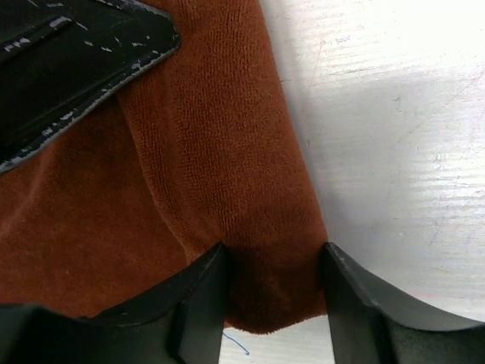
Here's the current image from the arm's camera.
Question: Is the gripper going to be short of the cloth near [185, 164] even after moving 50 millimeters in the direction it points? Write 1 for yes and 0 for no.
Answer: 0

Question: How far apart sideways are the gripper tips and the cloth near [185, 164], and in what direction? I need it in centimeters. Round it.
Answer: My estimate is 4 centimeters left.

